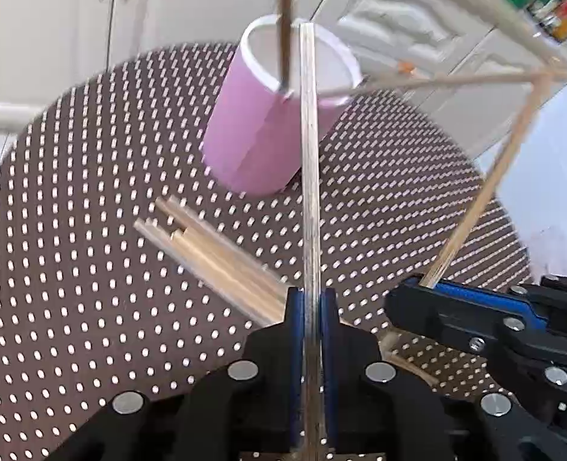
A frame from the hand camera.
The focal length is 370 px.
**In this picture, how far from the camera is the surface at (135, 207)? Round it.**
24 centimeters

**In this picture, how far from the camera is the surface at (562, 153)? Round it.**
86 centimeters

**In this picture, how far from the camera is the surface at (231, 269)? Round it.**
24 centimeters

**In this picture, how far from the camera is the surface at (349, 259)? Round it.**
28 centimeters

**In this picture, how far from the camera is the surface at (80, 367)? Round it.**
18 centimeters

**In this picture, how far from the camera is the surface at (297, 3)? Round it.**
62 centimeters

